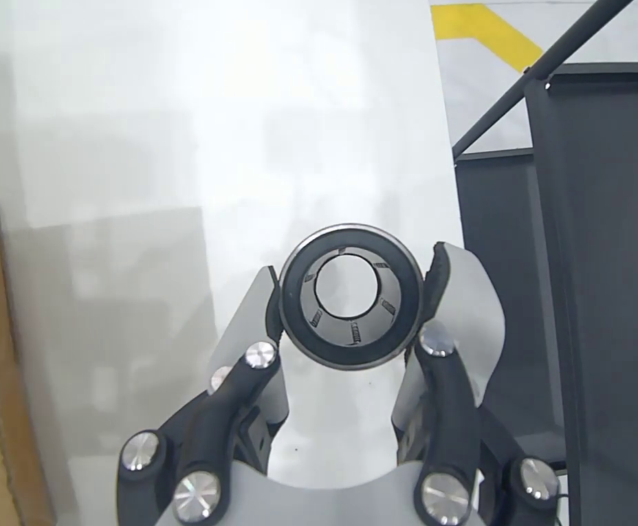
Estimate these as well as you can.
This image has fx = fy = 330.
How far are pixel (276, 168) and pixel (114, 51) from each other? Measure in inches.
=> That's roughly 5.2in.
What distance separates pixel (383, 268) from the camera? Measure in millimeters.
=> 112mm from the camera.
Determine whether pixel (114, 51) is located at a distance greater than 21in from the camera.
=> no
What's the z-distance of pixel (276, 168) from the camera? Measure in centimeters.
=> Its depth is about 21.9cm.
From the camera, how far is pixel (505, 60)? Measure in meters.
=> Pixel (505, 60) sits about 0.862m away.
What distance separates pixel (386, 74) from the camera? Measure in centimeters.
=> Pixel (386, 74) sits about 22.0cm away.
